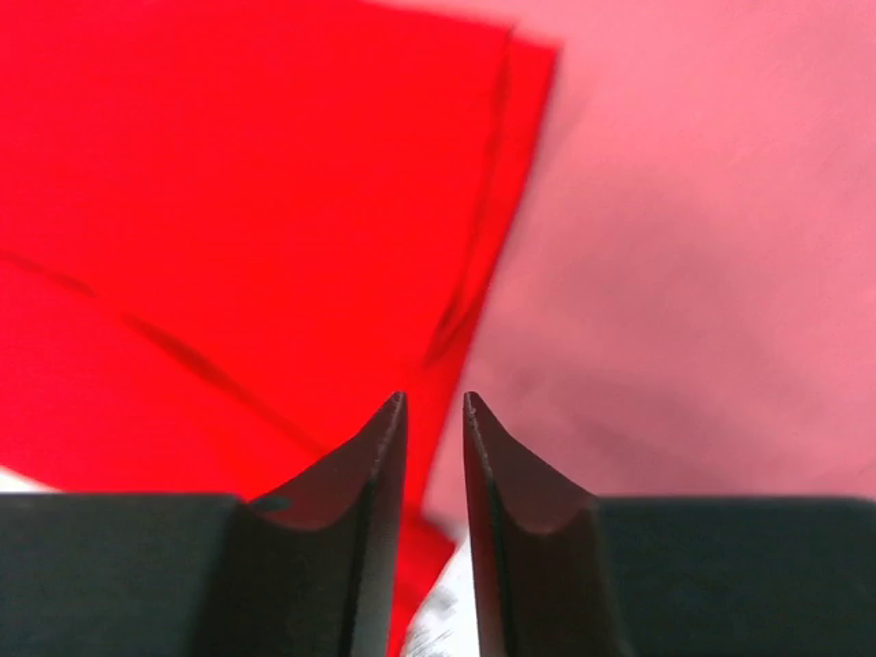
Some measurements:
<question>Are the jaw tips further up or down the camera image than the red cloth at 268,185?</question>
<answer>down</answer>
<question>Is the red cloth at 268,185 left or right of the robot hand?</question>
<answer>left</answer>
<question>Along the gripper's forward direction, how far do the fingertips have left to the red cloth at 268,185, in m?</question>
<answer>0.103</answer>
